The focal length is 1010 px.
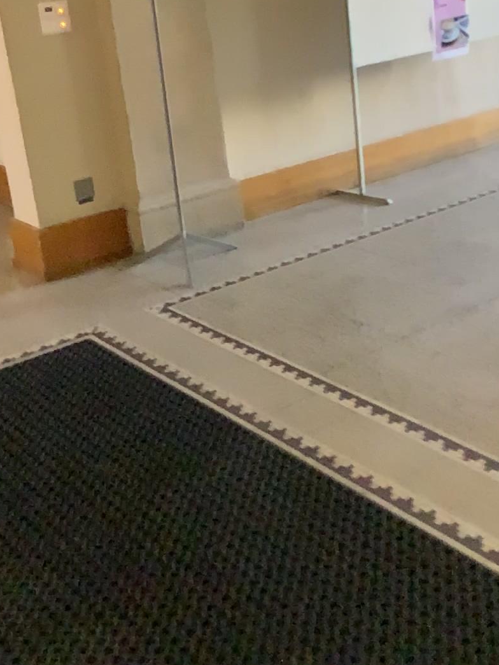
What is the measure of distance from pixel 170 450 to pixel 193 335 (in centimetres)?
90

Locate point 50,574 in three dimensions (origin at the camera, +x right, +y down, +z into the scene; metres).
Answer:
(-0.50, 0.61, 2.69)

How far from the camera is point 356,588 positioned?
2489mm

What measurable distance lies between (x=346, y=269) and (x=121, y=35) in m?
1.53

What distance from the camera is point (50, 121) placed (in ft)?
15.5

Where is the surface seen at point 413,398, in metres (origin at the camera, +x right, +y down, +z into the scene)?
(0.54, 0.21, 3.34)

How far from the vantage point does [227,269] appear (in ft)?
15.4

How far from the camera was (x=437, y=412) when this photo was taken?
3.23m

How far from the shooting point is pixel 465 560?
2523 mm

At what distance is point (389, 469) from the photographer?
295 cm

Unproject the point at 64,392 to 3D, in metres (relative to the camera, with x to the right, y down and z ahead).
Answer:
(-0.65, 0.21, 3.69)

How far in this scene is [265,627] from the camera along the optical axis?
2.41 meters

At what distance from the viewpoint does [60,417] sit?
3.52 meters

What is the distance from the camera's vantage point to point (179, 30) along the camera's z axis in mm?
4858
